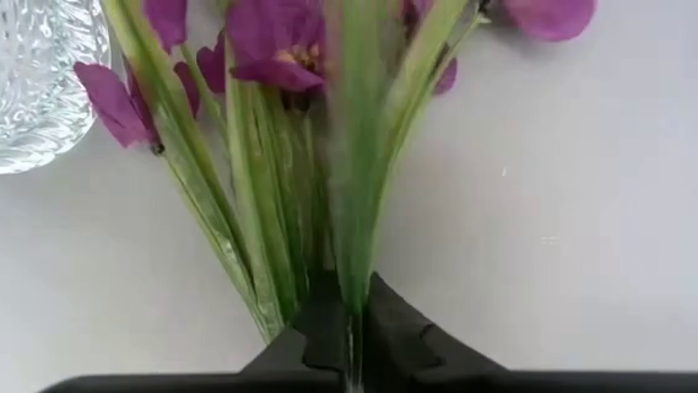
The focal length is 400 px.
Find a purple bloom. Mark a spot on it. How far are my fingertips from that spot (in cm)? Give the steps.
Where the fingertips would meet: pixel (350, 292), depth ~ 10.9 cm
Purple bloom: pixel (274, 26), depth ~ 9.3 cm
Ahead = object depth - fingertip depth = 9.3 - 10.9 = -1.6 cm
Right of the fingertips ~ -1.9 cm
Down from the fingertips ~ -6.5 cm
Straight-line distance = sqrt(ahead**2 + right**2 + down**2) = sqrt((-1.6)**2 + (-1.9)**2 + (-6.5)**2) = 7.0 cm
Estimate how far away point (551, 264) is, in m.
0.109
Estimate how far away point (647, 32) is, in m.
0.099
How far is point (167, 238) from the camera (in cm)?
10.2
